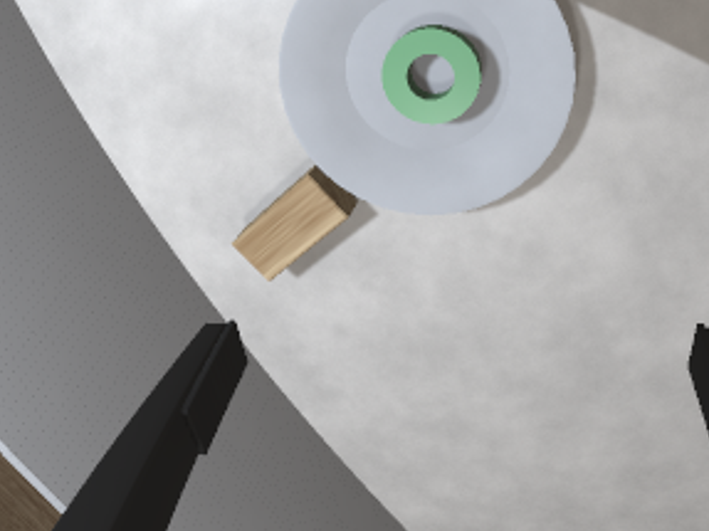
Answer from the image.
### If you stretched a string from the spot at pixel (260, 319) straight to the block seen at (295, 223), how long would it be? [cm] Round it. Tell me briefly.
Just about 13 centimeters.

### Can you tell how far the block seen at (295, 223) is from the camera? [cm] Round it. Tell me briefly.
48 centimeters.

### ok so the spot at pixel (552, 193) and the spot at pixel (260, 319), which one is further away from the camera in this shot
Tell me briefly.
The spot at pixel (260, 319) sits farther back.

